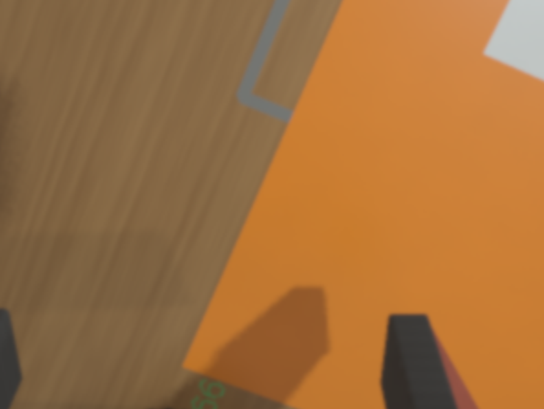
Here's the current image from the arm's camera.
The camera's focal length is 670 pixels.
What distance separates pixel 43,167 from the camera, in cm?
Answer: 13.1
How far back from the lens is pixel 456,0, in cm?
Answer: 12.2
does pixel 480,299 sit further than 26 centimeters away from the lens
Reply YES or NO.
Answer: NO.
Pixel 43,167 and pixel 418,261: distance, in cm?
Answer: 7.7
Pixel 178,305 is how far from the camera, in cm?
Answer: 14.1
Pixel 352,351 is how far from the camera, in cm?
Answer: 14.5
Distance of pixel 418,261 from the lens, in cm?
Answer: 13.8
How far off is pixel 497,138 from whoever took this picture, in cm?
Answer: 13.0
